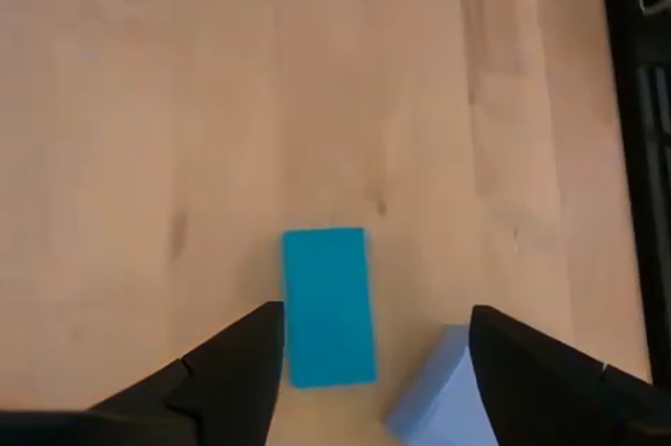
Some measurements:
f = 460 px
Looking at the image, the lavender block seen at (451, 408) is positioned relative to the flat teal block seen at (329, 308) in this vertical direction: down.
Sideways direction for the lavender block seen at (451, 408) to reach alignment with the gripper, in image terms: left.
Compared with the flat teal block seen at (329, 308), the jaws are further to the right in the image.
